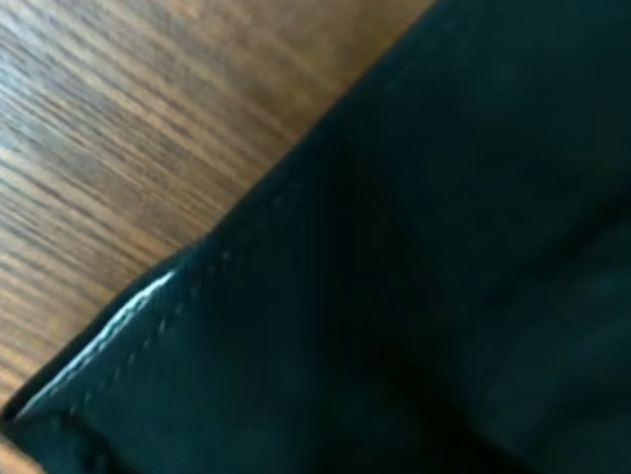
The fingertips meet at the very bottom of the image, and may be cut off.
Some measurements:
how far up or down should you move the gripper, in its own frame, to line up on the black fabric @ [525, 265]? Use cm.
2.9 cm up.
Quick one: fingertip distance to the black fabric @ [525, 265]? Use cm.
5.5 cm.
